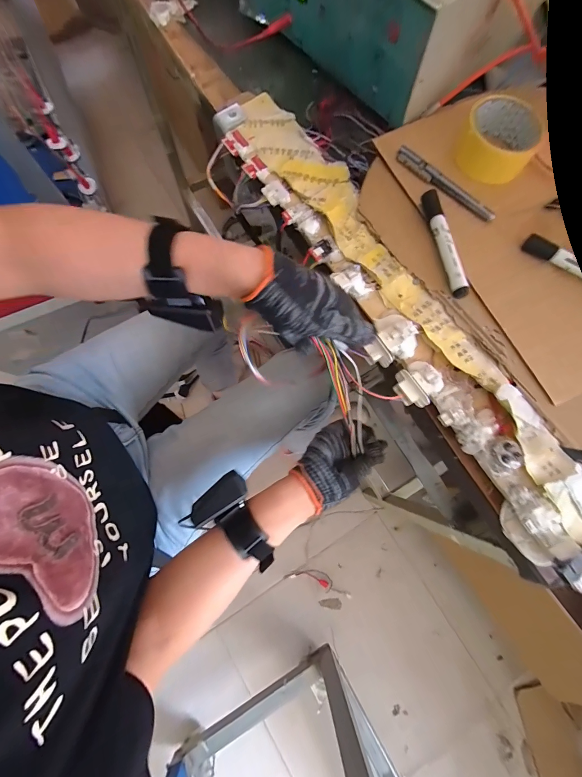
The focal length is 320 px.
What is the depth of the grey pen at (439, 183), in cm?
38.6
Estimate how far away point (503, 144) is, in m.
0.370
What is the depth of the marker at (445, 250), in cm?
36.7
